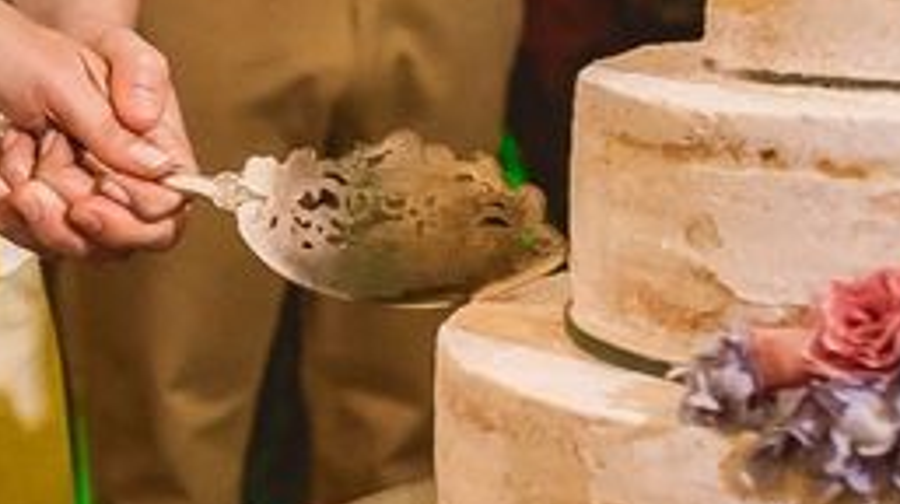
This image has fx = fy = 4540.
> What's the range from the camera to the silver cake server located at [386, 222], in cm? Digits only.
192.3
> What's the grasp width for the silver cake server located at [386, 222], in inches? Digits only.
2.8
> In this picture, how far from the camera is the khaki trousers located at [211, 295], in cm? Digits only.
313.2
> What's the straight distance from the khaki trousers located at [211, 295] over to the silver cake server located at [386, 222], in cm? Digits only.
121.1
